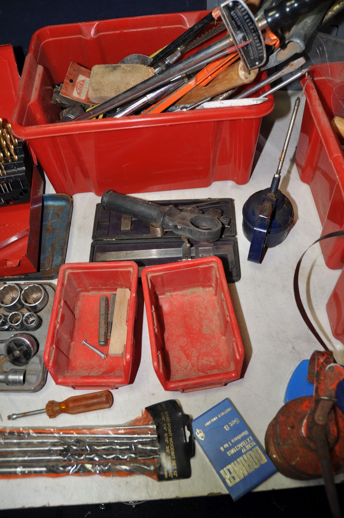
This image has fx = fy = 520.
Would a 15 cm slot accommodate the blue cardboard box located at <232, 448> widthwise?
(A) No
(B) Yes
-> B
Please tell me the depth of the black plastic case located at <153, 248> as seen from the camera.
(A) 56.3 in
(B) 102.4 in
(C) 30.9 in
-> C
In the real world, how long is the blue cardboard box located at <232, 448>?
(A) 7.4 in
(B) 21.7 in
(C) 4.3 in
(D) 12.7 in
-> C
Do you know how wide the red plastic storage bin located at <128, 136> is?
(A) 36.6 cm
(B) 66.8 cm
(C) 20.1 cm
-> A
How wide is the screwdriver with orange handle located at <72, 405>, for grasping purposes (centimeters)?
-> 2.0 cm.
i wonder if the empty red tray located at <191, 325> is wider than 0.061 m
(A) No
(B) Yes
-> B
